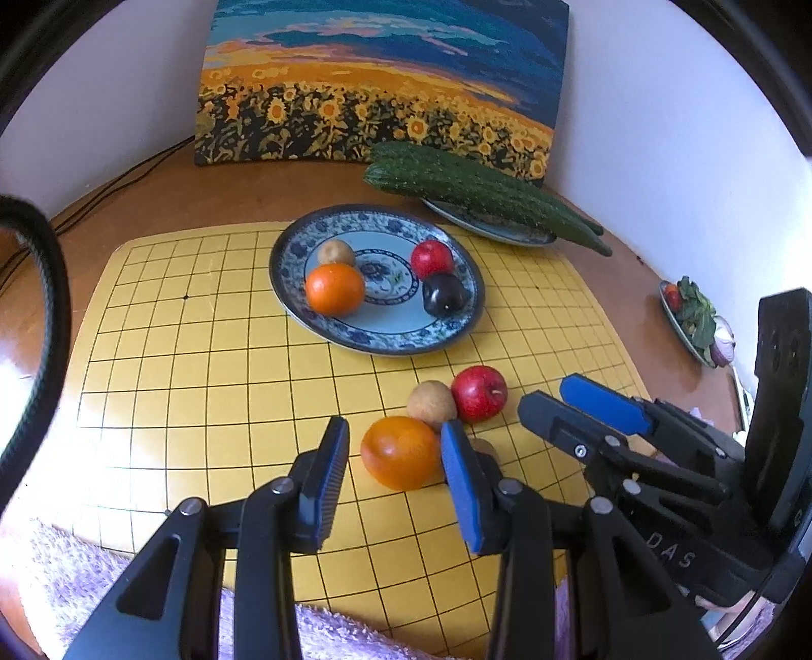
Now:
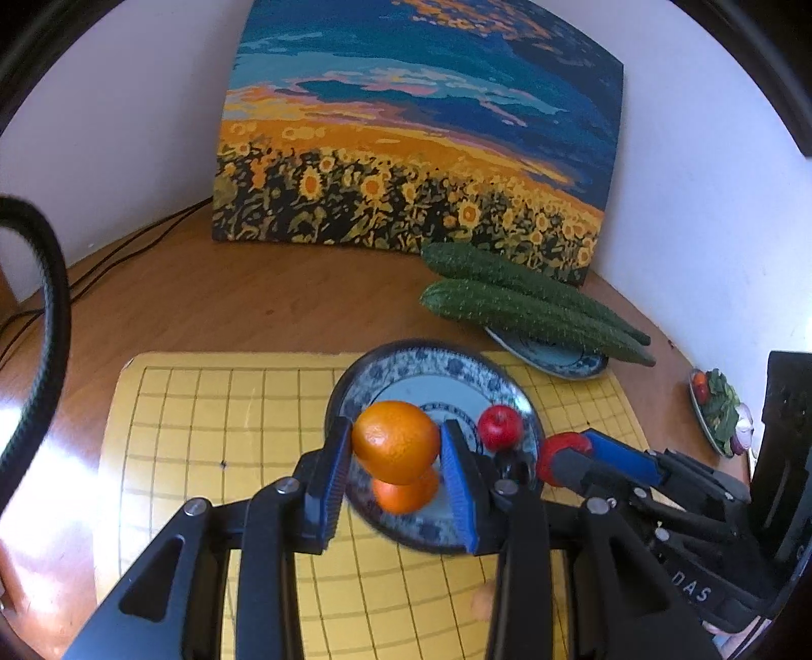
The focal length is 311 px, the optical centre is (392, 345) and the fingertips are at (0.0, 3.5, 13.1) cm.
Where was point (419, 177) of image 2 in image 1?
[370, 99]
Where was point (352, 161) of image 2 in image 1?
[311, 90]
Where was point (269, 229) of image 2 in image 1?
[242, 150]
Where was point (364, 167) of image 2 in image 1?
[321, 94]
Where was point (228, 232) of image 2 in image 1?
[207, 157]
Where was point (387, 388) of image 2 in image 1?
[331, 238]
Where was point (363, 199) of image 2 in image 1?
[321, 120]
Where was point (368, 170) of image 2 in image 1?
[324, 96]
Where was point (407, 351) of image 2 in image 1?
[350, 213]
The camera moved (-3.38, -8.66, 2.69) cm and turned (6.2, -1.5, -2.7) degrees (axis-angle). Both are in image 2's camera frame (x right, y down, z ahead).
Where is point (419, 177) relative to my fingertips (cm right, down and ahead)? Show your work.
Match in image 1: (370, 99)
Lens distortion: too large to triangulate
Depth by eye ≈ 28.5 cm
Right of the camera ≈ 2.9 cm
Down from the camera ≈ -17.3 cm
From the fingertips = (right, down, depth) - fingertips = (2.9, -17.3, 28.5) - (0.0, 3.5, 13.1) = (2.9, -20.8, 15.4) cm
Between the fingers? no
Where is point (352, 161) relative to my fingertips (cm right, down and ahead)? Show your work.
Match in image 1: (311, 90)
Lens distortion: too large to triangulate
Depth by eye ≈ 26.5 cm
Right of the camera ≈ -3.9 cm
Down from the camera ≈ -18.1 cm
From the fingertips = (right, down, depth) - fingertips = (-3.9, -18.1, 26.5) - (0.0, 3.5, 13.1) = (-3.9, -21.6, 13.4) cm
Between the fingers? no
